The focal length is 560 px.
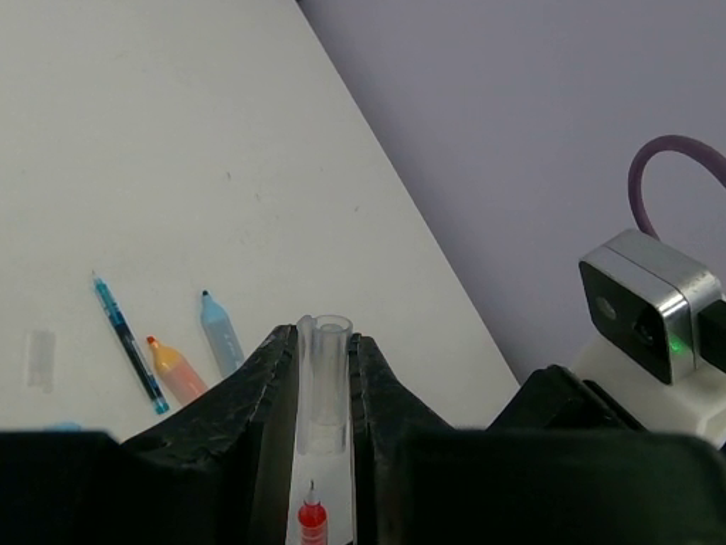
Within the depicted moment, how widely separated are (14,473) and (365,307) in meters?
0.59

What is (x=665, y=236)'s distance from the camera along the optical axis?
2.126ft

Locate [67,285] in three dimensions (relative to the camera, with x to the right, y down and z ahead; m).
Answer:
(-0.222, 0.010, 0.410)

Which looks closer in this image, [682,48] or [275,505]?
[275,505]

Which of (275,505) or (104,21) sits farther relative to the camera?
(104,21)

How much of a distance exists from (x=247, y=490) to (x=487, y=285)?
0.75 m

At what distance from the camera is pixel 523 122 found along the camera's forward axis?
71.3 cm

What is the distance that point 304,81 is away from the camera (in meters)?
0.75

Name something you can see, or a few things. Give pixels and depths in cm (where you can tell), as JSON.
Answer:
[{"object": "table", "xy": [33, 151], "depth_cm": 44.2}, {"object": "blue pen", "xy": [135, 361], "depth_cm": 41.3}, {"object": "clear cap", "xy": [325, 371]}]

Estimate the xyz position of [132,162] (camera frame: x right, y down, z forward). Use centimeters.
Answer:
(-21.0, -10.0, 50.2)

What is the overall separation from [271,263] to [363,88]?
404mm

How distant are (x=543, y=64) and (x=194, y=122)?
419mm

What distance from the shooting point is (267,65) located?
0.71 m

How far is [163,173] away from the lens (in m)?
0.52

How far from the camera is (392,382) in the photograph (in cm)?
10.6

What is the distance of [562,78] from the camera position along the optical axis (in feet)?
2.21

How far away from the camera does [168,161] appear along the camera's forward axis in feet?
1.74
